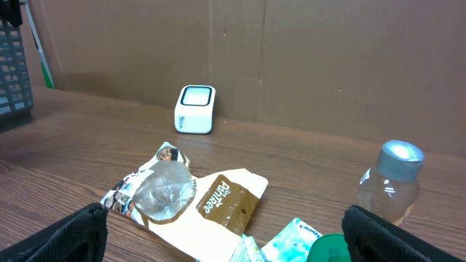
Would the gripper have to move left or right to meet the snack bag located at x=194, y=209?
left

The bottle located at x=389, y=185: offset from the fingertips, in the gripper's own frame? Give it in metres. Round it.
0.14 m right, 0.06 m down, 0.10 m forward

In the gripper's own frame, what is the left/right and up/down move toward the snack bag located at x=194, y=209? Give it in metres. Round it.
0.04 m left, 0.13 m down

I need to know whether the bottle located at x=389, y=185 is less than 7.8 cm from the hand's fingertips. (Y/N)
N

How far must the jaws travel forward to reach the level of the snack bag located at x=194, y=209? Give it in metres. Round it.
approximately 0.15 m

